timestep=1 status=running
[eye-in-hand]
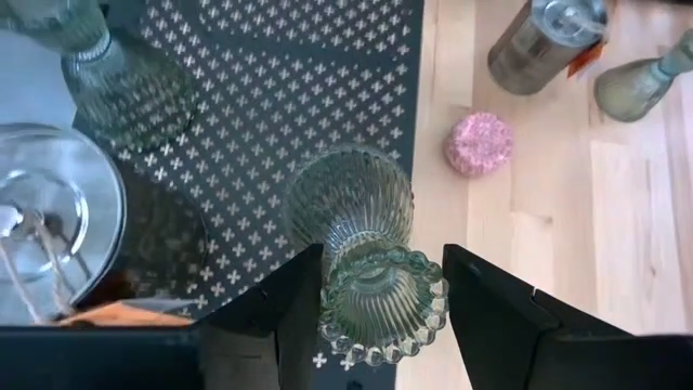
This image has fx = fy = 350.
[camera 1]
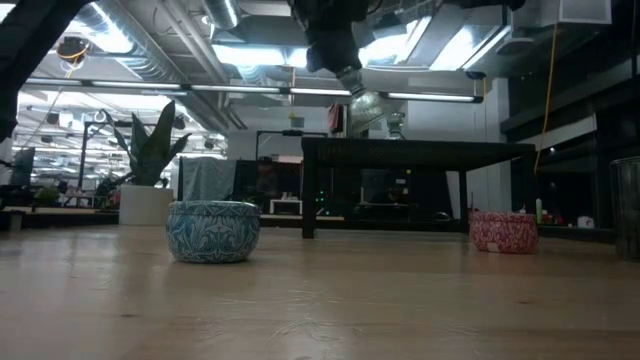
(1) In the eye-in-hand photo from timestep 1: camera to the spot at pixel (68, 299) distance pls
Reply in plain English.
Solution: Around 114 millimeters.
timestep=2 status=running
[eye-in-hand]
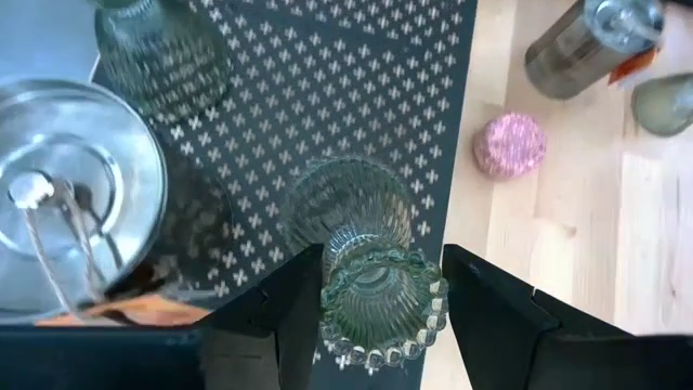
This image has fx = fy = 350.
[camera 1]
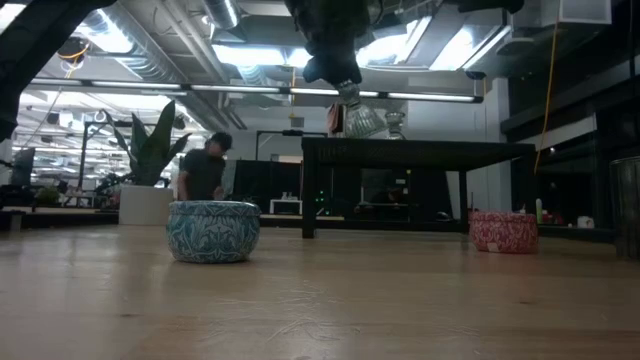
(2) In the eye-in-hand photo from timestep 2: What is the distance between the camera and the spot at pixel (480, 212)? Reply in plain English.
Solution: It's roughly 354 millimeters from the lens.
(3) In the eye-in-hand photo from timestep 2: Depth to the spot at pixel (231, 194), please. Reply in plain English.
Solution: That's 200 millimeters.
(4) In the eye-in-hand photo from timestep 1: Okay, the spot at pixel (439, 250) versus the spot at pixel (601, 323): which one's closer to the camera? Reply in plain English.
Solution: the spot at pixel (601, 323)
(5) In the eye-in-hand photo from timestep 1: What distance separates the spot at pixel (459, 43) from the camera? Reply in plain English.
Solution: About 413 millimeters from the camera.
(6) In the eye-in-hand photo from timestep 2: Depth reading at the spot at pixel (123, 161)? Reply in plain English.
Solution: About 115 millimeters.
